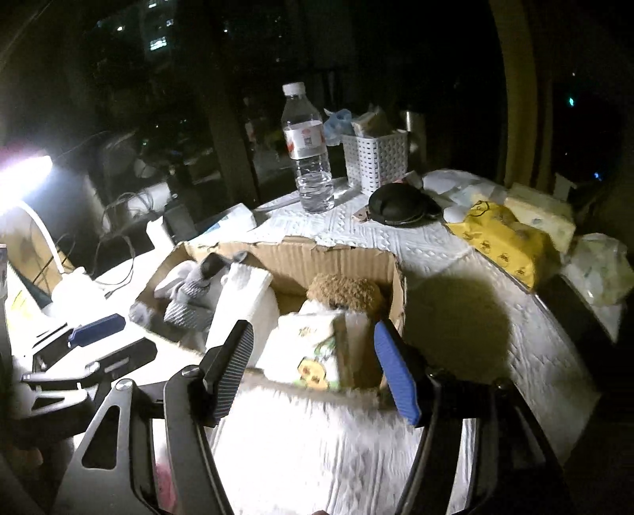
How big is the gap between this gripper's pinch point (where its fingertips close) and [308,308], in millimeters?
86

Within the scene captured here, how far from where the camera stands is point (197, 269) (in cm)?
23.3

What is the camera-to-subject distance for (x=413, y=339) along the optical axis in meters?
0.211

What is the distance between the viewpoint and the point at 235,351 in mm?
91

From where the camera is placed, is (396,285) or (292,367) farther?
(396,285)

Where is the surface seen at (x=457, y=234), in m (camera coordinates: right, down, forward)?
(0.189, -0.032, 0.281)

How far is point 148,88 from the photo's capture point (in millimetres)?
301

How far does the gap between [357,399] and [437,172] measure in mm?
440

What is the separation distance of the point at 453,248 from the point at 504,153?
525 millimetres

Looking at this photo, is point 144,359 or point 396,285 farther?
point 396,285

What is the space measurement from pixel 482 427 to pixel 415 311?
0.630ft

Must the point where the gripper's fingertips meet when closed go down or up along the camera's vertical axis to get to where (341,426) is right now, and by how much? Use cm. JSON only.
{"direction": "down", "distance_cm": 9.8}

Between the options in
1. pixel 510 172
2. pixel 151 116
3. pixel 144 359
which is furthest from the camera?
pixel 510 172

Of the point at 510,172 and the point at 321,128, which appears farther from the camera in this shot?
the point at 510,172

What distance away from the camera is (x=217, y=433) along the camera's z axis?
163 millimetres

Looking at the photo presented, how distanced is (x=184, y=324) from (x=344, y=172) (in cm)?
45.1

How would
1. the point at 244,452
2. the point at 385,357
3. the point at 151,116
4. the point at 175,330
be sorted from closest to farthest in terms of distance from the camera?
the point at 385,357 < the point at 244,452 < the point at 175,330 < the point at 151,116

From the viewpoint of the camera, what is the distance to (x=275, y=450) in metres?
0.151

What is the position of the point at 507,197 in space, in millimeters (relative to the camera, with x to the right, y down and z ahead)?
(275, -88, 260)

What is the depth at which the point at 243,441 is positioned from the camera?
6.22 inches

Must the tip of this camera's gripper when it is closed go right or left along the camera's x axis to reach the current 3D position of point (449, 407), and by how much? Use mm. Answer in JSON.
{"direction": "right", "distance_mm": 42}

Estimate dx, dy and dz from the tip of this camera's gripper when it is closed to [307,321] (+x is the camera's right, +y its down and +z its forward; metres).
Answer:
(-0.005, 0.007, 0.039)

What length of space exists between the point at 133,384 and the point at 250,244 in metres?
0.204

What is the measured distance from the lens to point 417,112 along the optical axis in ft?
1.307

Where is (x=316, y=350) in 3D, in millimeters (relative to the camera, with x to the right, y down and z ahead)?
(2, 64, 164)

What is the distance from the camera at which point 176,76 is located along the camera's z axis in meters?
0.312

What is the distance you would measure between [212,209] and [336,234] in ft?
0.979
